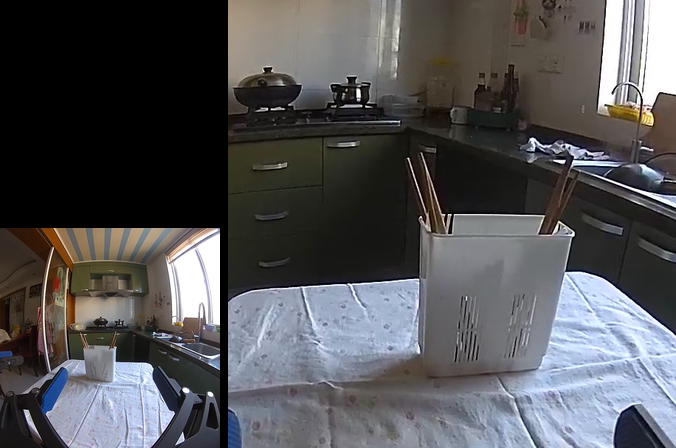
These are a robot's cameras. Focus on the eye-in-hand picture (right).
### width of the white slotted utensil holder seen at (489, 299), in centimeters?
14.2

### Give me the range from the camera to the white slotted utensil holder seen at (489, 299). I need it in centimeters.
43.6

